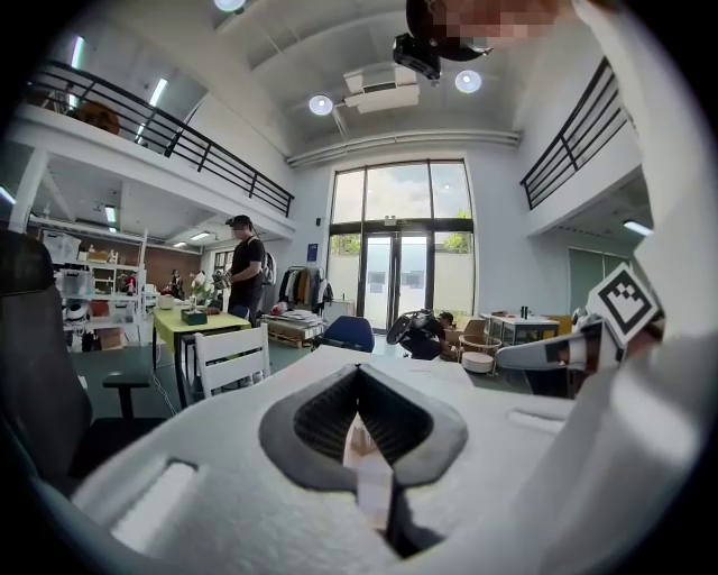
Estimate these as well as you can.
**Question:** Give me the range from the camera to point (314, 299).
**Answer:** 11.8 ft

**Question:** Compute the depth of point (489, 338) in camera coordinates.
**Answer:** 7.5 ft

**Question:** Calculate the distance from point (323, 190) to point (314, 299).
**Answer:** 9.6 ft

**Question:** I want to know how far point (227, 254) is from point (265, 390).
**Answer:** 22.6 ft

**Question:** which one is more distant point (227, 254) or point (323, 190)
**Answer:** point (227, 254)

